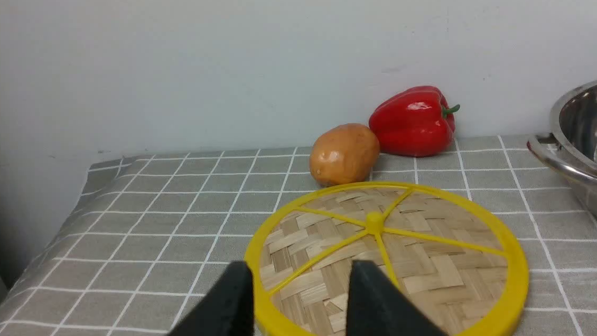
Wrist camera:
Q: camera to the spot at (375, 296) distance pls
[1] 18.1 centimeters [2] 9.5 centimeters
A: 2
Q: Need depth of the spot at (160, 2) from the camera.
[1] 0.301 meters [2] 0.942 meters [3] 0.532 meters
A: 3
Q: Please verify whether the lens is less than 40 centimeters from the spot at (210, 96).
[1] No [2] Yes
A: 1
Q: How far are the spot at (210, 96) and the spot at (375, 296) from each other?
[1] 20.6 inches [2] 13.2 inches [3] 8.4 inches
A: 1
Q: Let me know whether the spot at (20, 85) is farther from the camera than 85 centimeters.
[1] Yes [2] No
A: 2
